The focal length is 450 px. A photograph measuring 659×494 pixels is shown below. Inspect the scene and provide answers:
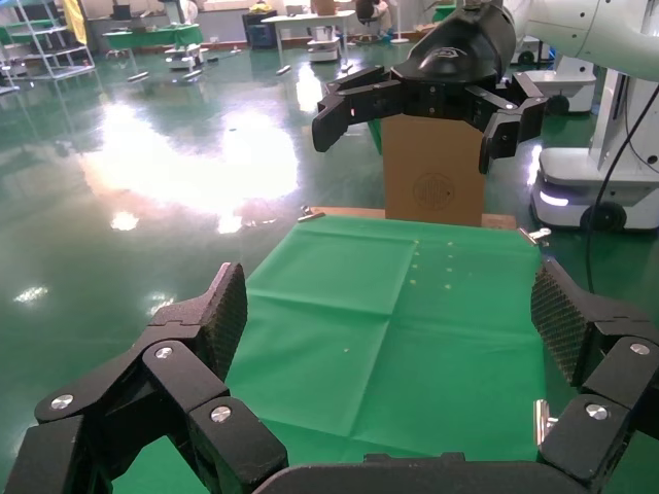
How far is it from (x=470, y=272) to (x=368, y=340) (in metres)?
0.286

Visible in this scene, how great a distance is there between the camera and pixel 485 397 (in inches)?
25.44

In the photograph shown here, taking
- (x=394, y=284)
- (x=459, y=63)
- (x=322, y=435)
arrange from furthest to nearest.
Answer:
(x=394, y=284) > (x=322, y=435) > (x=459, y=63)

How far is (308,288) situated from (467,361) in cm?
32.9

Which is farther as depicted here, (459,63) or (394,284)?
(394,284)

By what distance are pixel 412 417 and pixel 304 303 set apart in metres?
0.300

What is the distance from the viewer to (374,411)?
63.8 cm

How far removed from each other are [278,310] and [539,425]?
464 millimetres

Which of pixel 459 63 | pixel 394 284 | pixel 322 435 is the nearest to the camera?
pixel 459 63

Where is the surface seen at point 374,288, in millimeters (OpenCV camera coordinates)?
(88, 82, 870)

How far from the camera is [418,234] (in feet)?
3.358

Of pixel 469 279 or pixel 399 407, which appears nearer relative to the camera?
pixel 399 407

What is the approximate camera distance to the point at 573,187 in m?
2.101

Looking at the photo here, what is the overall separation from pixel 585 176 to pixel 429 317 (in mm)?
1693

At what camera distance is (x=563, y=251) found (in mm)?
1987

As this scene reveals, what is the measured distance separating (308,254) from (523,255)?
46.4 cm

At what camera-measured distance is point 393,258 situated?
945 mm

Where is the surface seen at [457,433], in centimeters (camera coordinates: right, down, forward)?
(17.7, 25.7, 60.0)

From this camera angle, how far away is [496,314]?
79.3cm

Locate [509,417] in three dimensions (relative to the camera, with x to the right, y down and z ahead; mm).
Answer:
(255, 243, 616)

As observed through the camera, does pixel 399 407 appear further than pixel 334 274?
No

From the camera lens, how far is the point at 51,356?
1.772 m

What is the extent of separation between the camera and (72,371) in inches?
66.98
